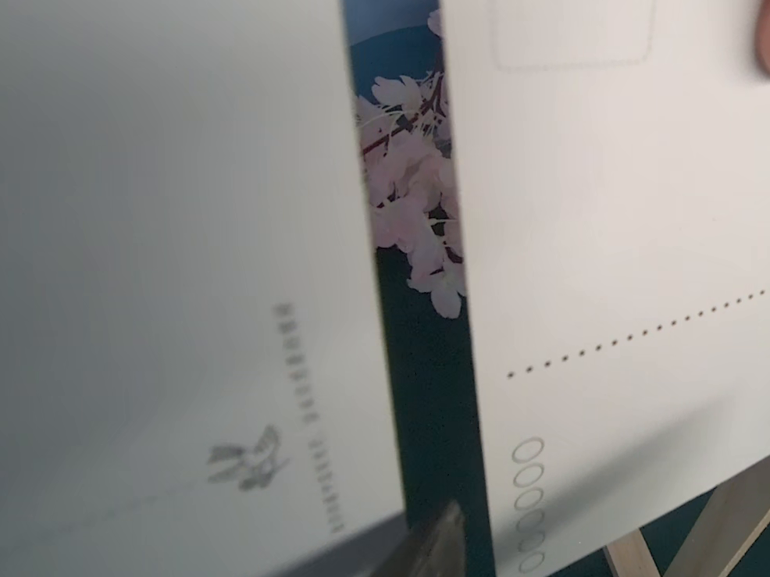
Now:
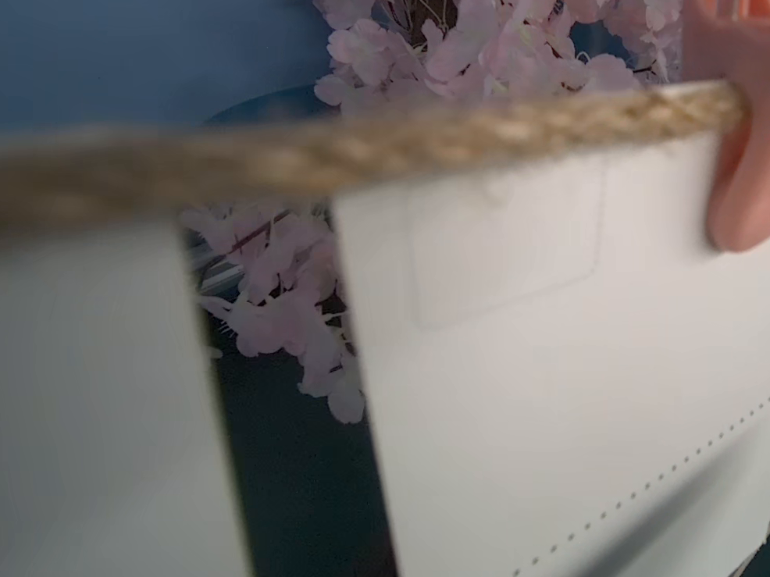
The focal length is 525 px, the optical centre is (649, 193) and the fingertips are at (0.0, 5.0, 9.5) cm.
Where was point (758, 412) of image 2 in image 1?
out of view
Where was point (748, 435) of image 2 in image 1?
out of view
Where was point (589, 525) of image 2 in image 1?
[631, 338]
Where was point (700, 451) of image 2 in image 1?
[740, 301]
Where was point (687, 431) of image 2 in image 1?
[734, 271]
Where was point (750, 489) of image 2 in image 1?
out of view
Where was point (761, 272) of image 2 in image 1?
out of view
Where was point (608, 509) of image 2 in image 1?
[649, 328]
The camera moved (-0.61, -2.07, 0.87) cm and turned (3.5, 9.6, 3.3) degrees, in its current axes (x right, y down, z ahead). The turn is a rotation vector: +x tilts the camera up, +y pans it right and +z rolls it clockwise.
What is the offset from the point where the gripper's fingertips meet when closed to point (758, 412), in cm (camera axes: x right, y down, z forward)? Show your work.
In image 1: out of view, so can't triangulate
Depth by eye: about 11.5 cm
Right of the camera: about 2.4 cm
Down from the camera: about 4.5 cm
Offset = (right, down, depth) - fingertips = (2.4, 4.5, 11.5) - (0.0, 5.0, 9.5) = (2.4, -0.5, 2.0) cm
Would the fingertips close on that exact spot? no
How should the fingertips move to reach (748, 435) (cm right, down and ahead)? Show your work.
In image 1: out of view, so can't triangulate
Depth by eye: about 11.7 cm
Right of the camera: about 2.2 cm
Down from the camera: about 5.0 cm
Offset = (right, down, depth) - fingertips = (2.2, 5.0, 11.7) - (0.0, 5.0, 9.5) = (2.2, 0.0, 2.2) cm
Would the fingertips close on that exact spot? no
